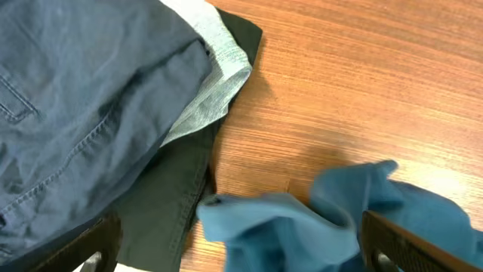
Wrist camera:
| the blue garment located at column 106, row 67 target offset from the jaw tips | 8.0 cm to the left, 4.5 cm up and 7.7 cm forward |
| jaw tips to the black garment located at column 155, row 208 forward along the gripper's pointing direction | 10.4 cm |
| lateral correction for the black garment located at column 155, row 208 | Left |
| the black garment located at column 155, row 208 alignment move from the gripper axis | 8.1 cm to the left and 8.9 cm down |
